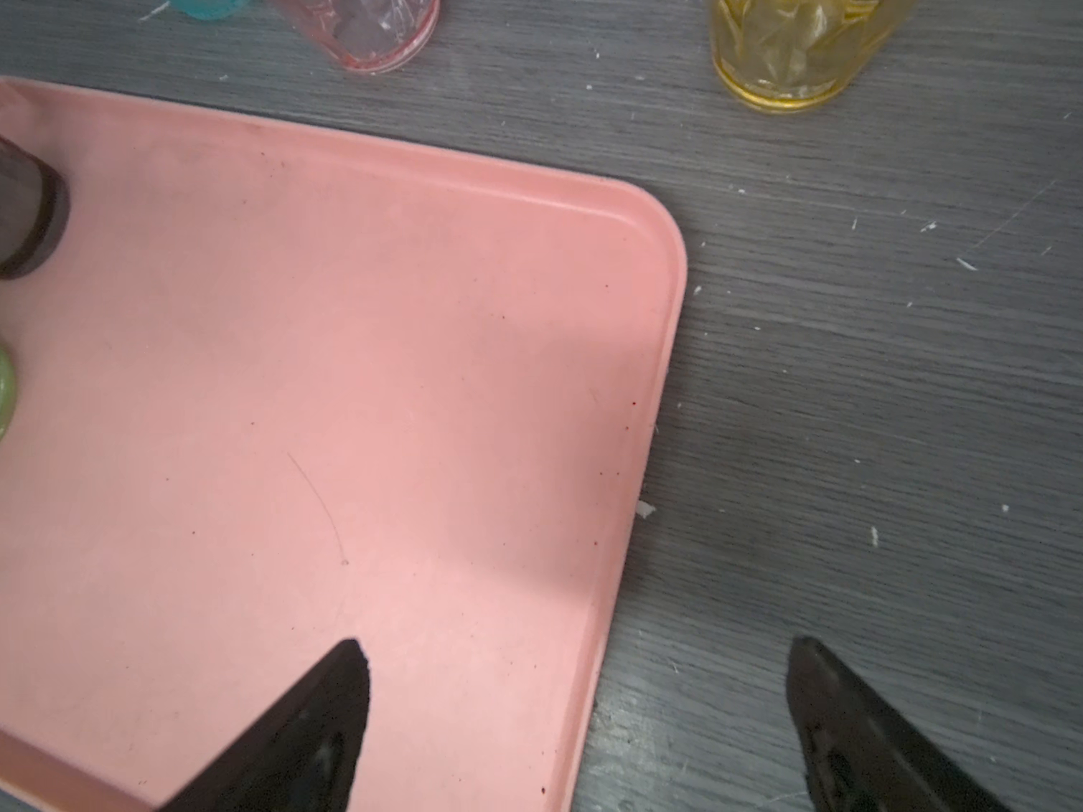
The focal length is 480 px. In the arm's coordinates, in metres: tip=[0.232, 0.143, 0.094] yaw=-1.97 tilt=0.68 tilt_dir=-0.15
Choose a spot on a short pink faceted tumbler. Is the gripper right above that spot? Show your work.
Short pink faceted tumbler: pixel (362, 0)
Where the gripper would land: (620, 581)
Offset right in the picture ≈ -0.095 m
Offset up in the picture ≈ 0.206 m
Picture right, in the arm's axes = (cos(yaw), sin(yaw)) = (cos(-1.97), sin(-1.97)) = (-0.389, -0.921)
Picture up, in the arm's axes = (-sin(yaw), cos(yaw)) = (0.921, -0.389)
Move = offset right · picture right + offset up · picture up = -0.095 · (-0.389, -0.921) + 0.206 · (0.921, -0.389) = (0.227, 0.007) m
Target = tip + move = (0.232, 0.143) + (0.227, 0.007) = (0.459, 0.150) m
Length of the move = √(0.227² + 0.007²) = 0.227 m
Lined up (within 0.02 m)? 0.227 ≥ 0.02, so no
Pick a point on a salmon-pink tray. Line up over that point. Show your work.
Salmon-pink tray: pixel (338, 341)
Where the gripper would land: (620, 581)
Offset right in the picture ≈ -0.118 m
Offset up in the picture ≈ 0.087 m
Picture right, in the arm's axes = (cos(yaw), sin(yaw)) = (cos(-1.97), sin(-1.97)) = (-0.389, -0.921)
Picture up, in the arm's axes = (-sin(yaw), cos(yaw)) = (0.921, -0.389)
Move = offset right · picture right + offset up · picture up = -0.118 · (-0.389, -0.921) + 0.087 · (0.921, -0.389) = (0.126, 0.075) m
Target = tip + move = (0.232, 0.143) + (0.126, 0.075) = (0.358, 0.218) m
Length of the move = √(0.126² + 0.075²) = 0.147 m
Lined up before the move (within 0.02 m)? 0.147 ≥ 0.02, so no
